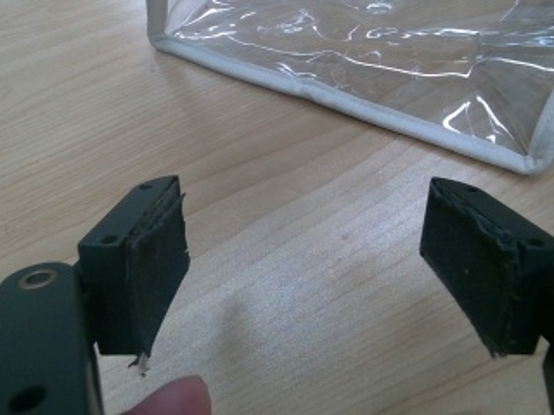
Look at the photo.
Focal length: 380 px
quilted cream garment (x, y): quilted cream garment not visible
